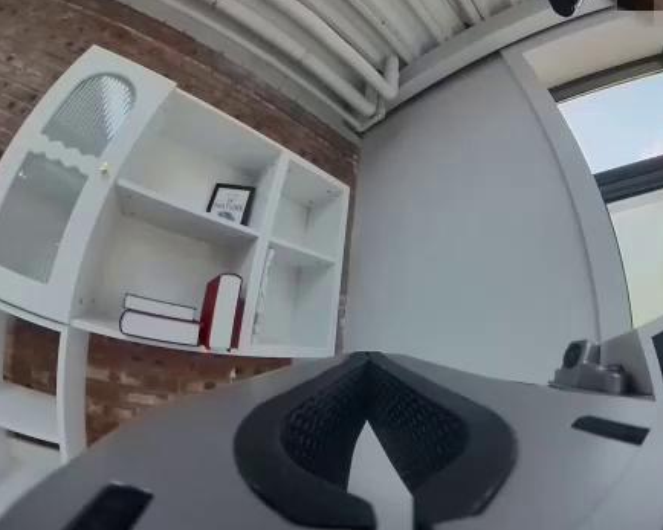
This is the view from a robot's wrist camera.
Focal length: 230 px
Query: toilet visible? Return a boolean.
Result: false
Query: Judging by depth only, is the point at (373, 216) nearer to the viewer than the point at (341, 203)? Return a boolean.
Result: false
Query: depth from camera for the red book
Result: 49.4 cm
